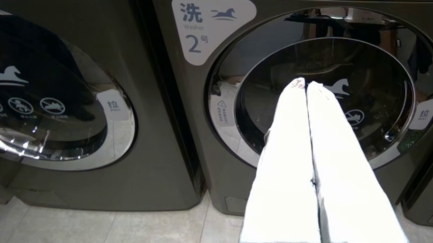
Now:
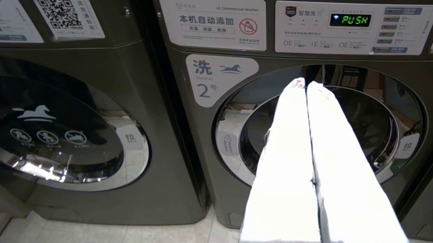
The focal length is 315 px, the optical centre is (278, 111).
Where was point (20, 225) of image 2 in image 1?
[0, 211]
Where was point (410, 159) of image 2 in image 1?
[426, 131]
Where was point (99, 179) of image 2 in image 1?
[79, 156]
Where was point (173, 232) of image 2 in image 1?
[166, 219]
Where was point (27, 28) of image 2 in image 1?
out of view
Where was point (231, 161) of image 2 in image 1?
[227, 133]
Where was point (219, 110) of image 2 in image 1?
[212, 68]
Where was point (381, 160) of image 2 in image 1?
[393, 133]
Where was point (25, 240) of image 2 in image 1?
[5, 227]
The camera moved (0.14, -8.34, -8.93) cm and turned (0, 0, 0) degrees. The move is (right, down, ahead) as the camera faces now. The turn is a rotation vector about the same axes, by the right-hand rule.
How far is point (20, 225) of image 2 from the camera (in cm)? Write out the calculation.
In image 1: (0, 211)
Lens distortion: small
Corrected for the turn = (0, 211) rotated by (0, 0, 0) degrees = (0, 211)
Parallax in x = 0 − 20 = -20 px
Pixels from centre = 0 − 278 = -278 px
Depth = (focal length × move right − pixels from centre × move ahead) / parallax = (315 × 0.14 − (-278) × (-8.93)) / (-20) = (44.1 − 2482.54) / (-20) = -2438.44 / (-20) = 121.9 cm
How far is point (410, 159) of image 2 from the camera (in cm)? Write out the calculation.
In image 1: (426, 131)
Lens distortion: small
Corrected for the turn = (426, 131) rotated by (0, 0, 0) degrees = (426, 131)
Parallax in y = 131 − 159 = -28 px
Pixels from centre = 131 − 111 = 20 px
Depth = (focal length × move down − pixels from centre × move ahead) / parallax = (315 × (-8.34) − 20 × (-8.93)) / (-28) = (-2627.1 − (-178.6)) / (-28) = -2448.5 / (-28) = 87.4 cm
